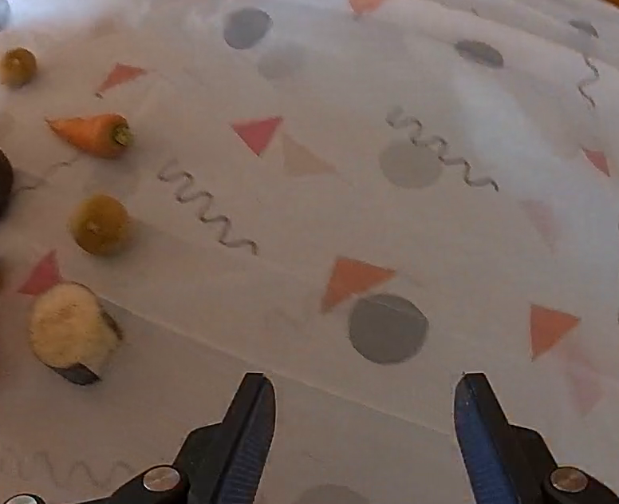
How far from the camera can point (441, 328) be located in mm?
188

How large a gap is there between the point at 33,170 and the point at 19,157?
0.68 inches

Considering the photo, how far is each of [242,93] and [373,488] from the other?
0.206 metres

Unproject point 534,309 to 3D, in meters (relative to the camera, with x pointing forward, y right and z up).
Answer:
(0.190, 0.094, -0.024)

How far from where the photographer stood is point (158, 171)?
23.2cm

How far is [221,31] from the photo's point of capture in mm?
281

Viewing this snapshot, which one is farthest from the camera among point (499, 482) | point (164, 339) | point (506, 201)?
point (506, 201)

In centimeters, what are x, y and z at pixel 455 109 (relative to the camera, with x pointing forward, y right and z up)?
(24.5, 7.7, 7.6)

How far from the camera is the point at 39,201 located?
0.222 m

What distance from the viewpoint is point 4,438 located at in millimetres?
161

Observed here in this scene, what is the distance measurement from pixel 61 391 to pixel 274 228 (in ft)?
0.378

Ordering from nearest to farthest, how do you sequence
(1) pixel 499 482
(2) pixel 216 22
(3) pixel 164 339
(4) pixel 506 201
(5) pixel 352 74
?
(1) pixel 499 482 → (3) pixel 164 339 → (4) pixel 506 201 → (5) pixel 352 74 → (2) pixel 216 22

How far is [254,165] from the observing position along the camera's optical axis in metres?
0.233

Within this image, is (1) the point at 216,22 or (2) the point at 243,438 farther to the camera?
(1) the point at 216,22

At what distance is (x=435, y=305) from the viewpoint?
0.633 ft

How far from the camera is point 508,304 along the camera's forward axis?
192 millimetres

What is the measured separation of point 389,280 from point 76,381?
133 millimetres

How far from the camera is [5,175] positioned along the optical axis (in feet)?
0.694

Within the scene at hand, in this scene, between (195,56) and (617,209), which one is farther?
(195,56)

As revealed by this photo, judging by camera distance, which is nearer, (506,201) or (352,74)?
(506,201)

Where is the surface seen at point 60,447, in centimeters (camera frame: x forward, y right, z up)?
(16.2, -9.8, -7.4)

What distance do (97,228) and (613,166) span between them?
0.825ft

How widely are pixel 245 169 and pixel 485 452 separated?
178mm
